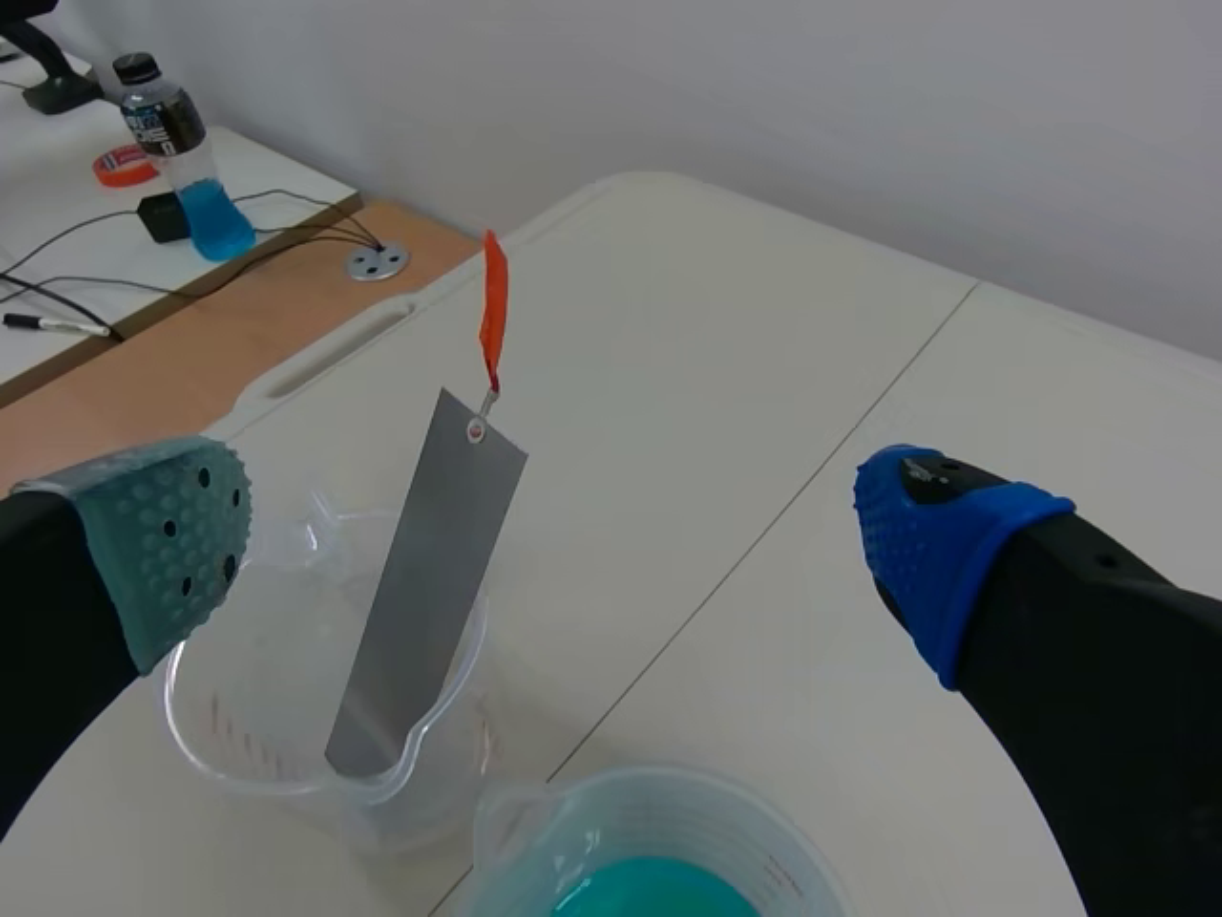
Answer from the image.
The image puts the small blue bottle at a depth of 773 mm.
The blue liquid located at (222, 234) has a width of 58 mm.
The camera sees the blue liquid located at (222, 234) at a depth of 893 mm.
